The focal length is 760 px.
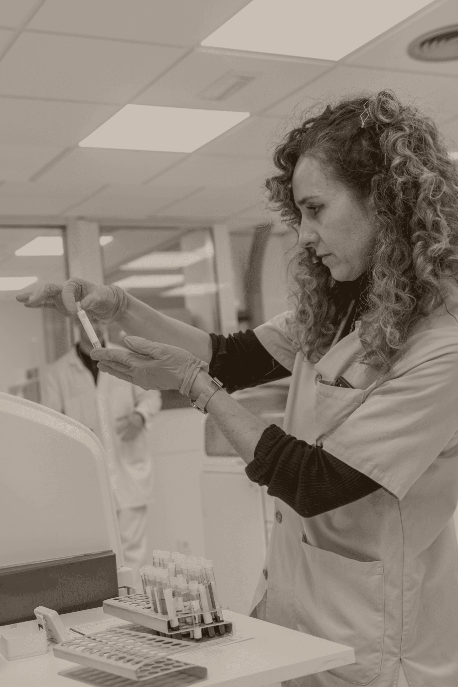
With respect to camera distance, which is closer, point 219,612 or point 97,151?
point 219,612

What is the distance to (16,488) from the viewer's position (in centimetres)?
122

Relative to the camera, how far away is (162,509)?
15.6ft

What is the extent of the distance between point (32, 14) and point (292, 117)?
124cm

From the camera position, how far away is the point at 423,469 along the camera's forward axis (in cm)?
116

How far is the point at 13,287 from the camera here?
4930 mm

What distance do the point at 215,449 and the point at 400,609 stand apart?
1886 mm

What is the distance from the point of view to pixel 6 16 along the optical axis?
2312mm

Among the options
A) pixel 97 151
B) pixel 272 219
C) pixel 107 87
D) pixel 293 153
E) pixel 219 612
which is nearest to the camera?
pixel 219 612

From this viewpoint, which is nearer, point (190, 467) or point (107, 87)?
point (107, 87)

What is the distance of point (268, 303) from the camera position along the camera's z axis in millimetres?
5703

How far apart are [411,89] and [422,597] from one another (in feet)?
8.33

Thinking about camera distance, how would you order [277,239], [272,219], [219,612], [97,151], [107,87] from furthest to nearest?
[277,239], [97,151], [107,87], [272,219], [219,612]

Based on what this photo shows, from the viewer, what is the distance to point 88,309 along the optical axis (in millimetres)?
1520

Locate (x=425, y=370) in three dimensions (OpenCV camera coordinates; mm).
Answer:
(301, 41, 1159)

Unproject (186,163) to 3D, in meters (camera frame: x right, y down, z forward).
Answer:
(-0.22, -0.94, 3.94)

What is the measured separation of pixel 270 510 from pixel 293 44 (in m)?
1.64

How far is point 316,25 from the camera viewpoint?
8.41 feet

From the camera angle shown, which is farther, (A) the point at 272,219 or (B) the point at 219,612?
(A) the point at 272,219

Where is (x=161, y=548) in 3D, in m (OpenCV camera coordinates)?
(-0.40, 1.22, 4.50)

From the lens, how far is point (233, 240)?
5.56 metres

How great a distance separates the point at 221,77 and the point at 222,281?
2.55m

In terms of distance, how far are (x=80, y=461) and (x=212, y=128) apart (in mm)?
2503
